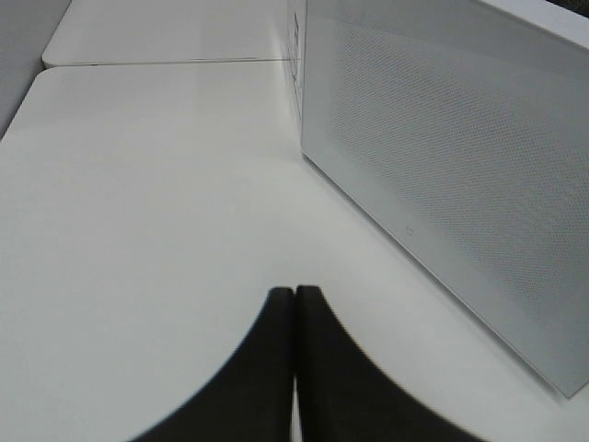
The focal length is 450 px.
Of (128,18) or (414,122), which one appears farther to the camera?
(128,18)

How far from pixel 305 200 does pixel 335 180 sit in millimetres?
30

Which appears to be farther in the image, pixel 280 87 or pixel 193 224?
pixel 280 87

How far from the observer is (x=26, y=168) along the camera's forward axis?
364 millimetres

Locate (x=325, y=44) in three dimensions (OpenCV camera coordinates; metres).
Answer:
(0.021, -0.099, 0.288)

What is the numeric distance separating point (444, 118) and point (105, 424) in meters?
0.234

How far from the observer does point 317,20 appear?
0.283 meters

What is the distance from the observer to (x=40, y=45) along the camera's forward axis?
46.6 centimetres

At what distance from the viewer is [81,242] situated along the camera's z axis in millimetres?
316

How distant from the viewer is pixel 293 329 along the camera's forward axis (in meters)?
0.095

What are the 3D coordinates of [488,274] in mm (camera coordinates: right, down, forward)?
(109, 41, 256)

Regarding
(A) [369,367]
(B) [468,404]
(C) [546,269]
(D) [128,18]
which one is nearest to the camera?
(A) [369,367]

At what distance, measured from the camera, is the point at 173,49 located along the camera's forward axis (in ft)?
1.599

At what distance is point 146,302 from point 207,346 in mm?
50

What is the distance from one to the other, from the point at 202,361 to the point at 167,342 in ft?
0.081

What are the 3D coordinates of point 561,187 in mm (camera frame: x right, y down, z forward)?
(113, -6, 193)

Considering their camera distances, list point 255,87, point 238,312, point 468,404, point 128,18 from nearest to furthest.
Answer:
point 468,404 < point 238,312 < point 255,87 < point 128,18

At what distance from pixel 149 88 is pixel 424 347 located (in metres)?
0.336

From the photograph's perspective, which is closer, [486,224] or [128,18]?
[486,224]

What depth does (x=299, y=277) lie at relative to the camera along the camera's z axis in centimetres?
29.9

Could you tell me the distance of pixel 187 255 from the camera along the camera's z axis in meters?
0.309

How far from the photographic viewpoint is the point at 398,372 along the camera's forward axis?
25.9cm

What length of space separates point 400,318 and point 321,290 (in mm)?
51
